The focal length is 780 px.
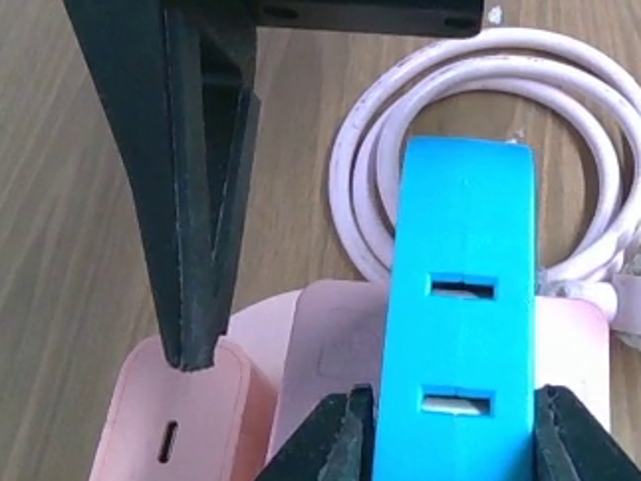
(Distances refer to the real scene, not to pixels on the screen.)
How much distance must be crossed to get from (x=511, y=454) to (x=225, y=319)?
3.27 inches

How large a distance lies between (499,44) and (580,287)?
0.101 metres

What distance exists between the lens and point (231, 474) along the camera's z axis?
0.519ft

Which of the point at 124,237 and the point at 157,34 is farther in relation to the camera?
the point at 124,237

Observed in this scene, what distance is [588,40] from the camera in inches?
10.59

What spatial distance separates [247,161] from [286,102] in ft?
0.392

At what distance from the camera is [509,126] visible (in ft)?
0.851

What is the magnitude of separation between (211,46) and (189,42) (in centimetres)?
1.8

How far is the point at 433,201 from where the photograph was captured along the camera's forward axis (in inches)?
3.62

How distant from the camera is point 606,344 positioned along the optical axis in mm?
138

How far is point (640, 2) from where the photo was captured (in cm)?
27.1

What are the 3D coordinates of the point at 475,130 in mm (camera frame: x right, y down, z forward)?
(53, -38, 261)

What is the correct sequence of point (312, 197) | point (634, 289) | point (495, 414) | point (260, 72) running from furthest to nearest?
point (260, 72)
point (312, 197)
point (634, 289)
point (495, 414)

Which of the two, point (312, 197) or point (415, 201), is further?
point (312, 197)

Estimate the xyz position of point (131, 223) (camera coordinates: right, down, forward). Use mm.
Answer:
(-61, -6, 268)

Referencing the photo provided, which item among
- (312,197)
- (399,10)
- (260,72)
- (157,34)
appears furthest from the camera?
(260,72)

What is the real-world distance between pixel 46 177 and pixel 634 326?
0.199 meters

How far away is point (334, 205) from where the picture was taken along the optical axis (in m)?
0.252

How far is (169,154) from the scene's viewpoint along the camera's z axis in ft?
0.411

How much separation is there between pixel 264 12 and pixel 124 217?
124 millimetres

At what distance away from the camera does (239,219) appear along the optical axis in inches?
6.31

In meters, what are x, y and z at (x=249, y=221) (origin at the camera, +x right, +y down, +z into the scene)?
(-0.023, -0.007, 0.261)

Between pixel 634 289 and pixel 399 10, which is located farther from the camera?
pixel 634 289
